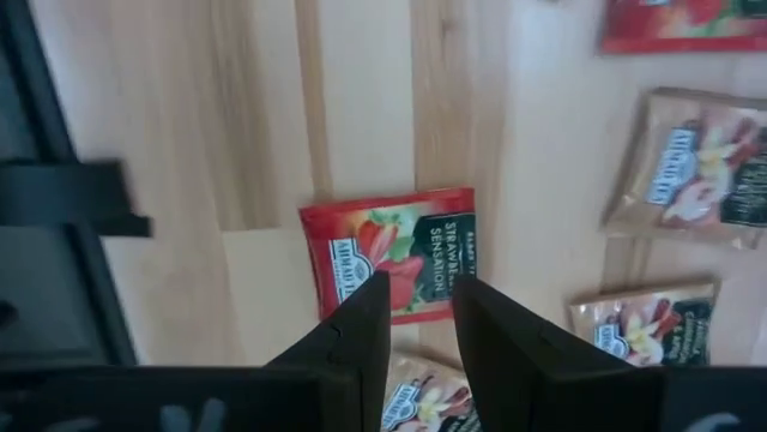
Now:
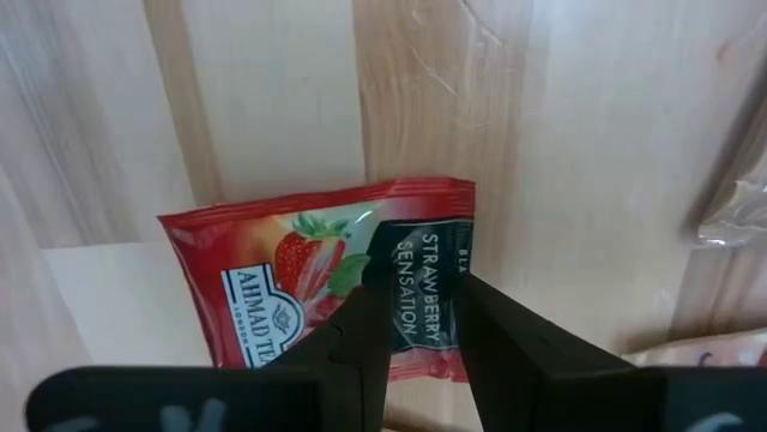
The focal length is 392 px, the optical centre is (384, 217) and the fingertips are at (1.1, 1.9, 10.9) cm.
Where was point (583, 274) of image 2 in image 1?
[542, 251]
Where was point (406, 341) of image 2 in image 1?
[436, 296]
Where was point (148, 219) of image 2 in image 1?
[287, 212]
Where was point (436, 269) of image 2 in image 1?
[455, 246]
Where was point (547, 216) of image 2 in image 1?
[519, 214]
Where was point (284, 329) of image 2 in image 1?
[361, 277]
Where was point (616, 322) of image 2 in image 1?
[564, 284]
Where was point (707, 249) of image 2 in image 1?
[615, 237]
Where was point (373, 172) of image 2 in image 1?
[418, 182]
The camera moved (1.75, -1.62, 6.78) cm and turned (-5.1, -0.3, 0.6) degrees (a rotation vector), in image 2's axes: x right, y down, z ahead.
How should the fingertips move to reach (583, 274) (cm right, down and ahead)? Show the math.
In image 1: (542, 251)
Lens distortion: small
With the camera's turn undone = (542, 251) rotated by (5.1, 0.3, -0.6) degrees = (544, 214)
Parallax in y = 214 − 274 = -60 px
Pixels from centre = 214 − 217 = -3 px
Depth = (focal length × move down − pixels from centre × move ahead) / parallax = (392 × (-1.62) − (-3) × 6.78) / (-60) = (-635.04 − (-20.34)) / (-60) = -614.7 / (-60) = 10.2 cm
Right of the camera = (x − centre x) × depth / focal length = (583 − 384) × 10.2 / 392 = 5.2 cm
Down from the camera = (y − centre y) × depth / focal length = (274 − 217) × 10.2 / 392 = 1.5 cm
Offset = (right, down, depth) − fingertips = (5.2, 1.5, 10.2) − (1.1, 1.9, 10.9) = (4.1, -0.4, -0.7) cm
Between the fingers? maybe
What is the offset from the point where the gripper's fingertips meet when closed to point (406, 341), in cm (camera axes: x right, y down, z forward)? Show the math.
In image 1: (436, 296)
Lens distortion: small
With the camera's turn undone = (436, 296) rotated by (5.1, 0.3, -0.6) degrees = (438, 260)
Parallax in y = 260 − 341 = -81 px
Pixels from centre = 260 − 217 = 43 px
Depth = (focal length × move down − pixels from centre × move ahead) / parallax = (392 × (-1.62) − 43 × 6.78) / (-81) = (-635.04 − 291.54) / (-81) = -926.58 / (-81) = 11.4 cm
Right of the camera = (x − centre x) × depth / focal length = (406 − 384) × 11.4 / 392 = 0.6 cm
Down from the camera = (y − centre y) × depth / focal length = (341 − 217) × 11.4 / 392 = 3.6 cm
Offset = (right, down, depth) − fingertips = (0.6, 3.6, 11.4) − (1.1, 1.9, 10.9) = (-0.5, 1.7, 0.5) cm
Between the fingers? no
